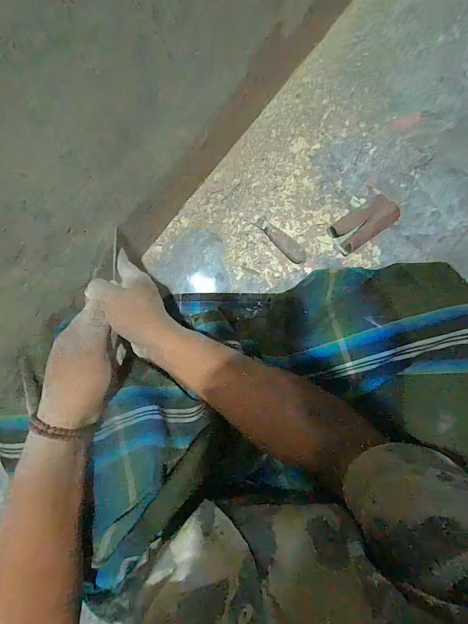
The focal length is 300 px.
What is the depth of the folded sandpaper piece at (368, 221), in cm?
49.7
